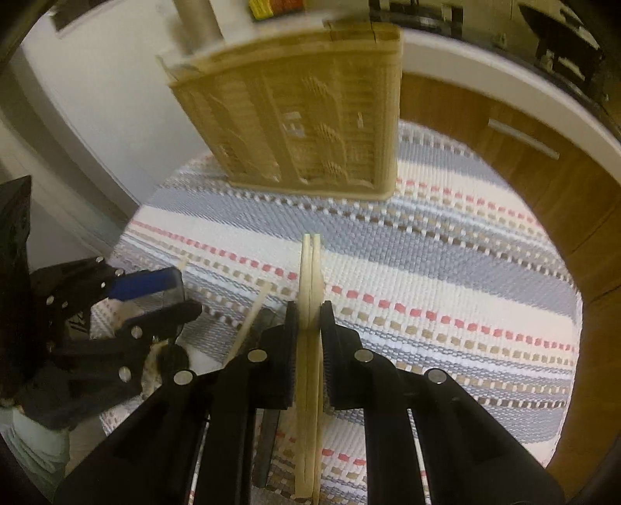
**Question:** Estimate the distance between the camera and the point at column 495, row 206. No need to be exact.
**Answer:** Approx. 182mm.

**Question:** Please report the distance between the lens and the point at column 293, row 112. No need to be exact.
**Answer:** Approx. 145mm.

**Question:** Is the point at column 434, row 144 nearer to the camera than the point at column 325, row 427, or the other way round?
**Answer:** The point at column 325, row 427.

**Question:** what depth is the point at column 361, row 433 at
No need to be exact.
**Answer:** Approx. 133mm.

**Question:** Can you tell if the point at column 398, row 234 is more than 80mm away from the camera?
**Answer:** Yes.

